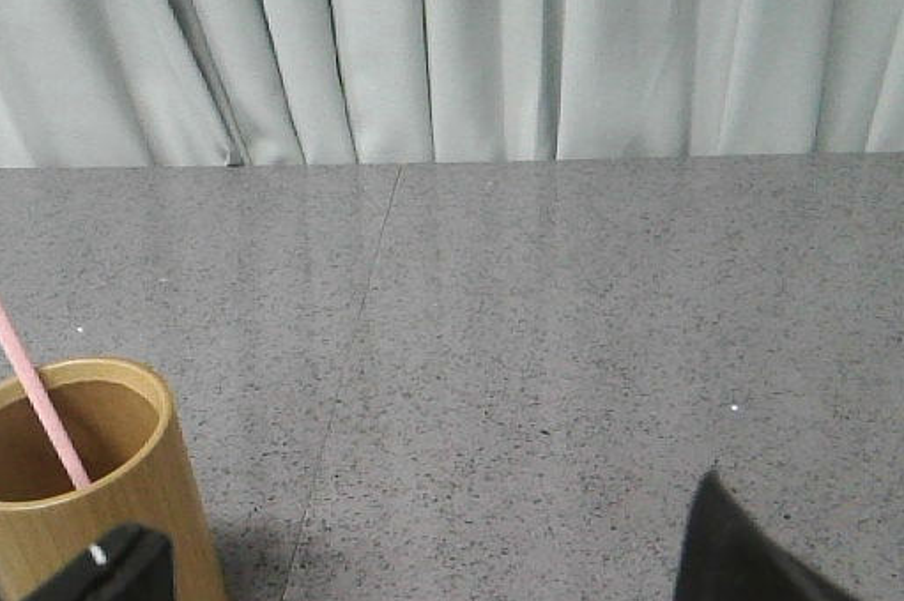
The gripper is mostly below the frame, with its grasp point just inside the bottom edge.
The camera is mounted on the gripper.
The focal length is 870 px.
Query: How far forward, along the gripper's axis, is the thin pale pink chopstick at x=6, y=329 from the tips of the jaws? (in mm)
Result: Ignoring sideways offset, the thin pale pink chopstick at x=6, y=329 is ahead of the fingertips along the gripper's axis by 209mm.
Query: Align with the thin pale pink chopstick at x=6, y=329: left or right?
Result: The thin pale pink chopstick at x=6, y=329 lies to the gripper's left.
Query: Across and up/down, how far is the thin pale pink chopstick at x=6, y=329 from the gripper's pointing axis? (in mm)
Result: The alignment correction needed for the thin pale pink chopstick at x=6, y=329 in the gripper frame is 153mm to the left and 39mm down.
